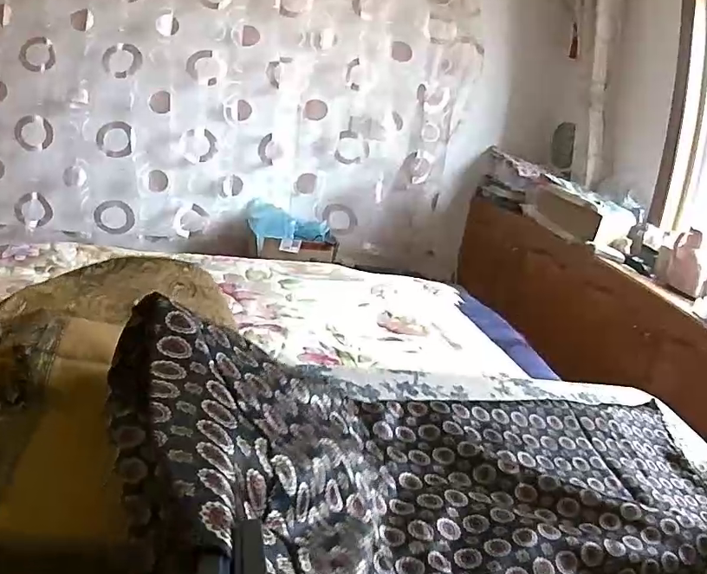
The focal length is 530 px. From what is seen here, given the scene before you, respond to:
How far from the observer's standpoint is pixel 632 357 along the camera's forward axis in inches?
60.66

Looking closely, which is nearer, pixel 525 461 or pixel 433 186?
pixel 525 461

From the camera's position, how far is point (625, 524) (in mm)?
308

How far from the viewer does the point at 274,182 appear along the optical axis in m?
2.074

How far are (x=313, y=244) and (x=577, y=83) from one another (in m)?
1.420

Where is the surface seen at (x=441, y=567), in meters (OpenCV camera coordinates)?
(0.050, 0.137, 0.243)

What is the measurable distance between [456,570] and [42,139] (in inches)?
77.70

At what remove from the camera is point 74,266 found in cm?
116.0

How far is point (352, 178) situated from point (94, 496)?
2053mm

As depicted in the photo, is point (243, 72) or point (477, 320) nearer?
point (477, 320)

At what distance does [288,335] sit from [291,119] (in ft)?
3.892

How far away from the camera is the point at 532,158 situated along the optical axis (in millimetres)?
2411

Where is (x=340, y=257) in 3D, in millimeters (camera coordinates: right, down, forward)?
(-53, -122, 2236)

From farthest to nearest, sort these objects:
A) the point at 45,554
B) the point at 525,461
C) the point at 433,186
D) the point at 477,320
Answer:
1. the point at 433,186
2. the point at 477,320
3. the point at 525,461
4. the point at 45,554

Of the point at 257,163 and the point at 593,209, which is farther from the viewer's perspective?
the point at 257,163

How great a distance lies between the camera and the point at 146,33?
1700 millimetres

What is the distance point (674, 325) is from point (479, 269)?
100.3 cm

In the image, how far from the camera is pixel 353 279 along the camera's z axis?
1.557 m

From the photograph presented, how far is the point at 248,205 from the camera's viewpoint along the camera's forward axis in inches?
81.16

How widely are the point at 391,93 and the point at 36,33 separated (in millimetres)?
1354

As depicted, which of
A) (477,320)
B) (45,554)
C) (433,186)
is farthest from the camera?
(433,186)

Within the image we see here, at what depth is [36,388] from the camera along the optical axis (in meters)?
0.240

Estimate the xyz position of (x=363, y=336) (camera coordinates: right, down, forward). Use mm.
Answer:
(22, 108, 1188)
